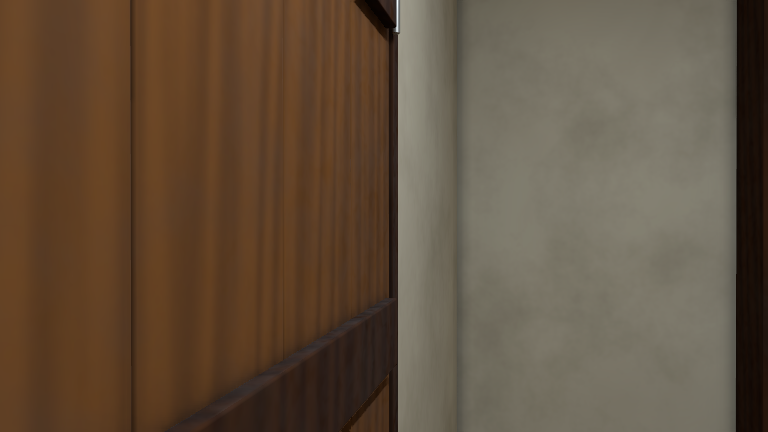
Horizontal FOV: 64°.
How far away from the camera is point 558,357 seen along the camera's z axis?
1.768 meters

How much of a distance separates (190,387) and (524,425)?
159.0 cm

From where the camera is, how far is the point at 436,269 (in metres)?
1.422

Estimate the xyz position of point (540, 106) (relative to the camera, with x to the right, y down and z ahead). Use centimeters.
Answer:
(45.6, -31.9, 177.6)

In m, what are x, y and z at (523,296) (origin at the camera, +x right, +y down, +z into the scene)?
(0.410, 0.237, 1.790)

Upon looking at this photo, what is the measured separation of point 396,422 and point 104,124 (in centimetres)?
77.3

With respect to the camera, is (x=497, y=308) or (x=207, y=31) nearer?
(x=207, y=31)

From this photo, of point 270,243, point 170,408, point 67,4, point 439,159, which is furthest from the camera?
point 439,159

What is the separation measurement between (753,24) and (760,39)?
70 mm

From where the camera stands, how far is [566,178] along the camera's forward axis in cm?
176.1

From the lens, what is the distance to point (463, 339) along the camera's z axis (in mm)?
1831

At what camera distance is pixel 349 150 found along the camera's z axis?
2.376 ft

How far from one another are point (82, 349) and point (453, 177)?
1510 mm

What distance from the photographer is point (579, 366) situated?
175.5 cm

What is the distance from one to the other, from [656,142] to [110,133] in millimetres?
1670

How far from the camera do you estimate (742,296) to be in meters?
1.609

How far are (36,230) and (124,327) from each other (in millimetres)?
79

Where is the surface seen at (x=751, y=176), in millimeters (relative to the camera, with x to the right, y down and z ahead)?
(932, -100, 1545)

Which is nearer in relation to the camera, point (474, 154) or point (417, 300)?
point (417, 300)

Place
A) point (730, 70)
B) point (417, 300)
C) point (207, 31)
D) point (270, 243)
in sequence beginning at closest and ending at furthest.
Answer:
point (207, 31)
point (270, 243)
point (417, 300)
point (730, 70)

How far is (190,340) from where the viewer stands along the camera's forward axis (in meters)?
0.382

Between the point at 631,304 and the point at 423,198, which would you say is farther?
the point at 631,304

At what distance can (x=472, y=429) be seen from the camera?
1.826 meters
